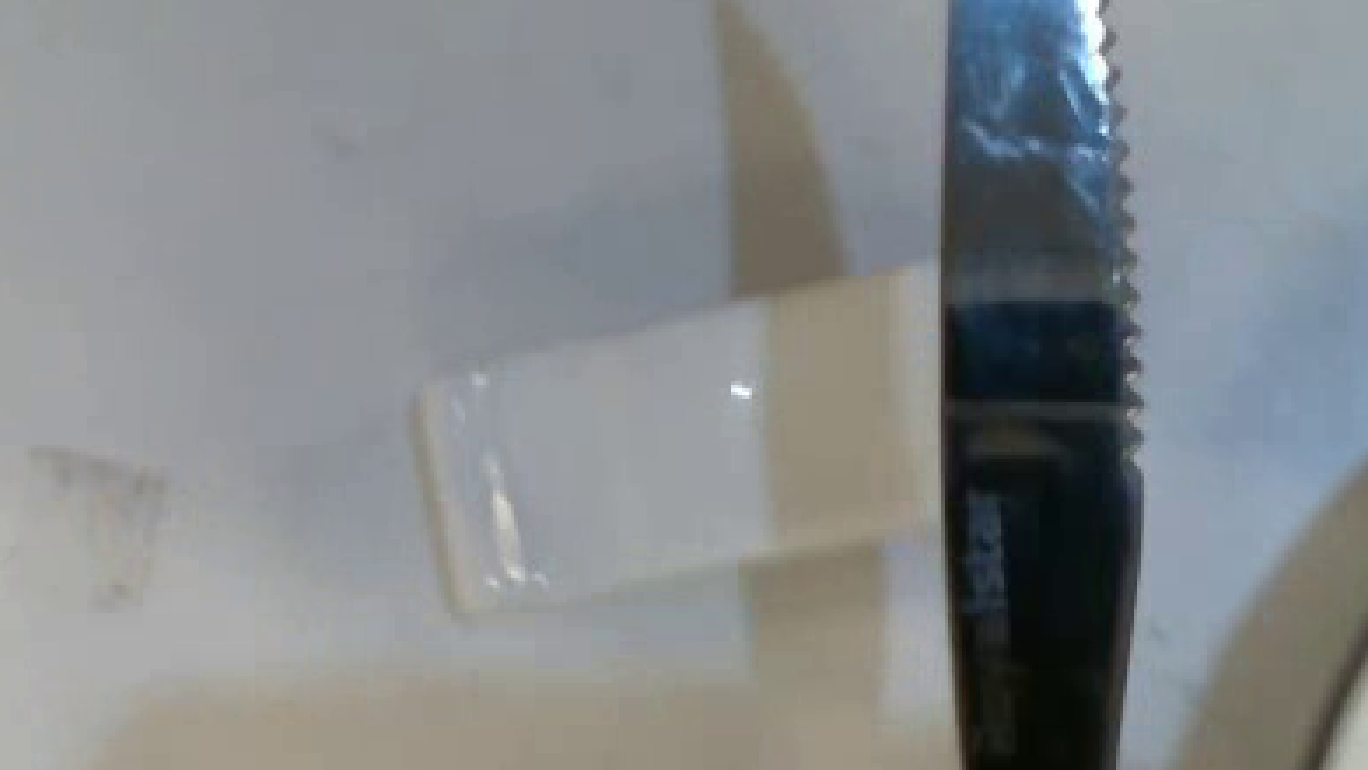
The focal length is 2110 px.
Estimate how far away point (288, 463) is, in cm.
27.2
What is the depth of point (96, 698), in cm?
27.7
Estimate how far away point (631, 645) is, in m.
0.267
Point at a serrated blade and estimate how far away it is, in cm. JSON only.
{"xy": [1040, 477], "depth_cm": 15.5}
